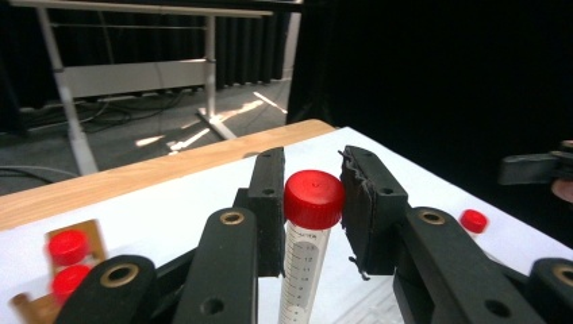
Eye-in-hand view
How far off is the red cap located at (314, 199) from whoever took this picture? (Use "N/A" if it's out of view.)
The depth is 0.09 metres.
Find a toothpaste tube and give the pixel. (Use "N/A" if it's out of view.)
N/A
